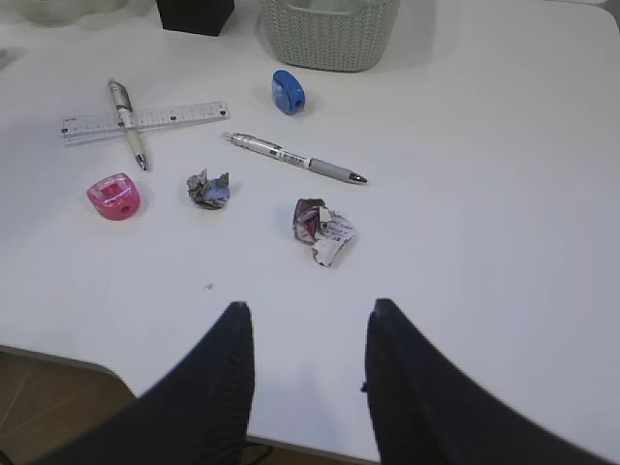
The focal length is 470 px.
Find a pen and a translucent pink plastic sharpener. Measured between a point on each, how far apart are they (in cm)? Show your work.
Pen: at (250, 142), depth: about 45.9 cm
Translucent pink plastic sharpener: at (114, 198), depth: about 40.4 cm
Offset across the image: about 12.1 cm
Depth offset = 45.9 - 40.4 = 5.5 cm
Distance = sqrt(offset across the image^2 + depth offset^2) = sqrt(12.1^2 + 5.5^2) = 13.3 cm
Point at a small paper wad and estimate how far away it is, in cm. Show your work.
Location: (320, 227)
Opposite edges: (295, 210), (341, 248)
Span in the image = sqrt((341 - 295)^2 + (248 - 210)^2) = 60 px
True span: about 4.8 cm
Distance = focal length * true span / span in the image = 470 * 4.8 / 60 = 37.6 cm
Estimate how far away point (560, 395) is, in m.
0.323
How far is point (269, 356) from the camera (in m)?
0.340
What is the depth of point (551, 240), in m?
0.400
